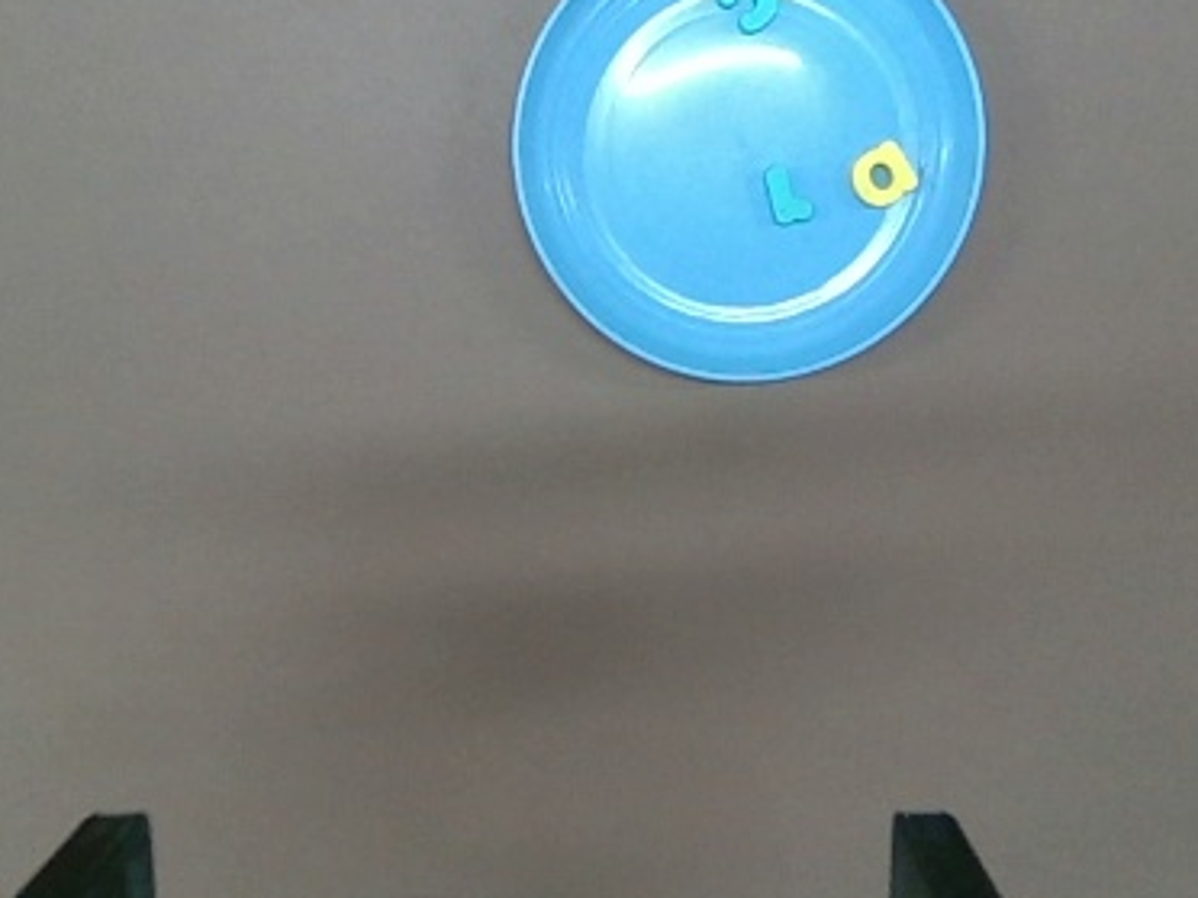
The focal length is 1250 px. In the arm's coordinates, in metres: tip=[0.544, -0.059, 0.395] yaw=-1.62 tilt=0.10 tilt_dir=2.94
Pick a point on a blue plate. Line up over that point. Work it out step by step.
Blue plate: at (748, 104)
Going straight down, the gripper lands at: (596, 341)
Offset right in the image ≈ 0.068 m
Offset up in the image ≈ 0.102 m
Image right, in the arm's axes = (cos(yaw), sin(yaw)) = (cos(-1.62), sin(-1.62)) = (-0.049, -0.999)
Image up, in the arm's axes = (-sin(yaw), cos(yaw)) = (0.999, -0.049)
Move = offset right × image right + offset up × image up = 0.068 × (-0.049, -0.999) + 0.102 × (0.999, -0.049) = (0.099, -0.073) m
Goal = tip + move = (0.544, -0.059) + (0.099, -0.073) = (0.643, -0.132) m
Distance to move = √(0.099² + (-0.073)²) = 0.123 m
Lined up before moving (within 0.02 m)? 0.123 ≥ 0.02, so no
